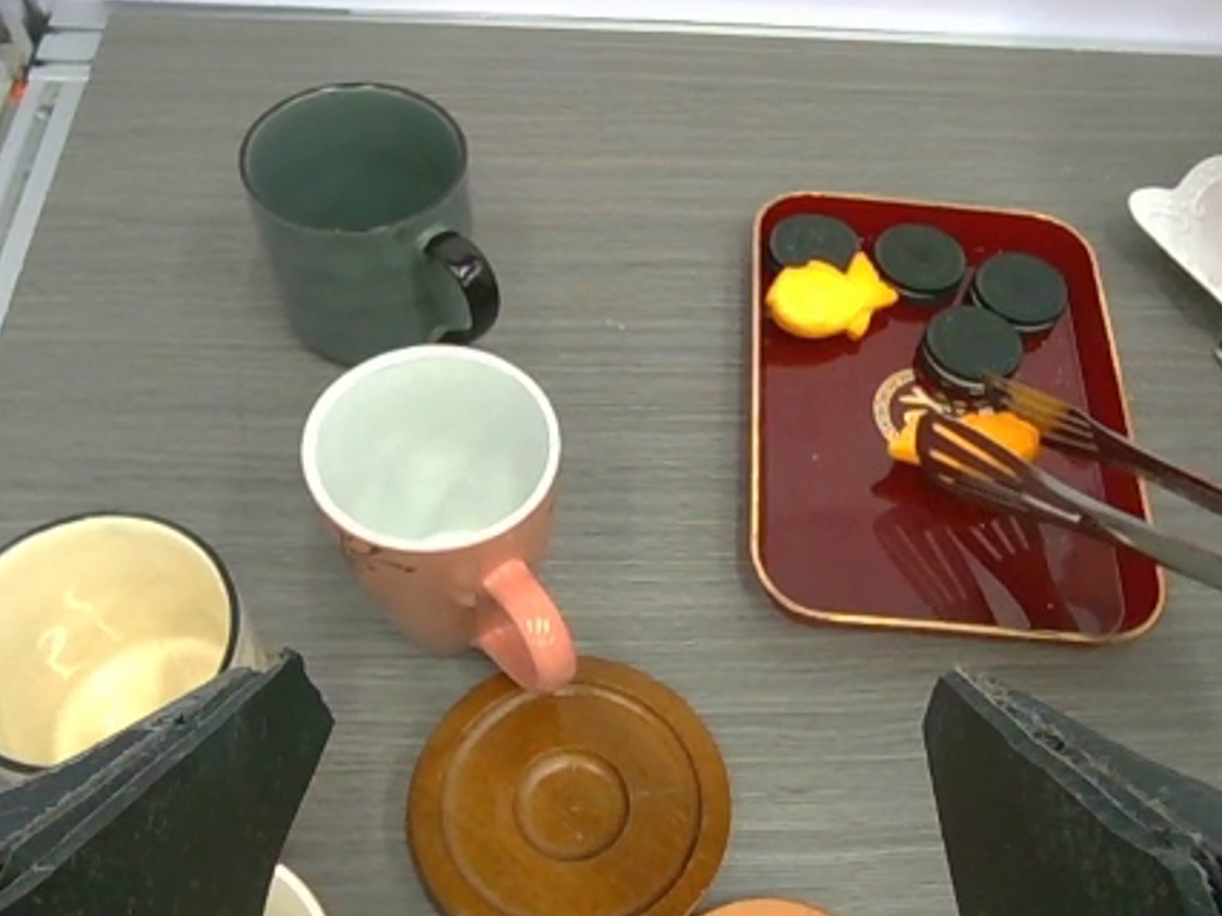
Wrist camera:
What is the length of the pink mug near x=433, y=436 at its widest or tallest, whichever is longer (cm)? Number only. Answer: 10.8
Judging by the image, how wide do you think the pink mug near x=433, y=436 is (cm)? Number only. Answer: 6.8
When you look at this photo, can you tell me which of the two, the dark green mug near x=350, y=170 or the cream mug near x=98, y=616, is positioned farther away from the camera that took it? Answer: dark green mug
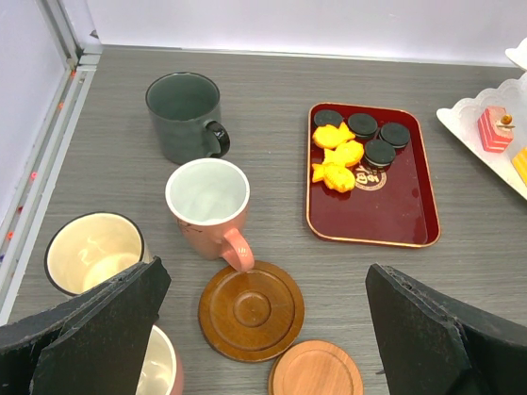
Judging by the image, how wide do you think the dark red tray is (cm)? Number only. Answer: 16.8
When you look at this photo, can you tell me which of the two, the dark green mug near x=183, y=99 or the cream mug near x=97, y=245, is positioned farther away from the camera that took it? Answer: dark green mug
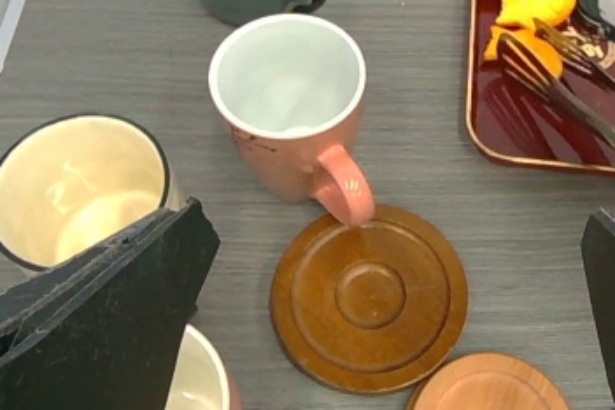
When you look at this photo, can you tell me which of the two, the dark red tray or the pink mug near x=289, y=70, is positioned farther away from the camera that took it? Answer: dark red tray
